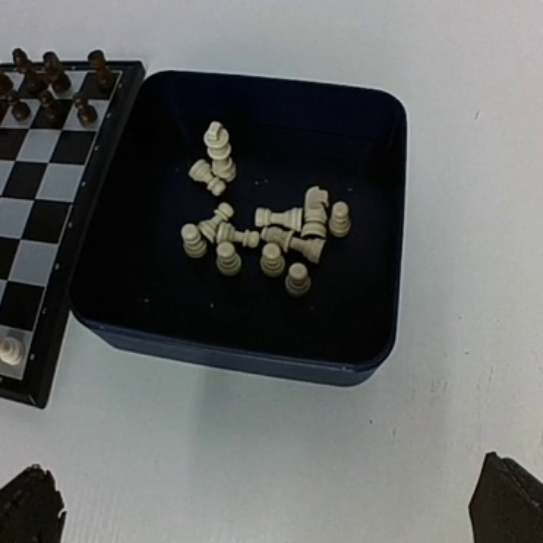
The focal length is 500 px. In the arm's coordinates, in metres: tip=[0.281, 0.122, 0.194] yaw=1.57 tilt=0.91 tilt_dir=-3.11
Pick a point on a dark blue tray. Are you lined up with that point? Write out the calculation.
Dark blue tray: pixel (157, 302)
Going straight down, the gripper lands at: (280, 481)
Gap right in the picture ≈ -0.077 m
Gap up in the picture ≈ 0.113 m
Picture right, in the arm's axes = (cos(yaw), sin(yaw)) = (cos(1.57), sin(1.57)) = (0.001, 1.000)
Picture up, in the arm's axes = (-sin(yaw), cos(yaw)) = (-1.000, 0.001)
Move = gap right · picture right + gap up · picture up = -0.077 · (0.001, 1.000) + 0.113 · (-1.000, 0.001) = (-0.113, -0.077) m
Goal = tip + move = (0.281, 0.122) + (-0.113, -0.077) = (0.168, 0.045) m
Length of the move = √((-0.113)² + (-0.077)²) = 0.137 m
Lined up (within 0.02 m)? 0.137 ≥ 0.02, so no
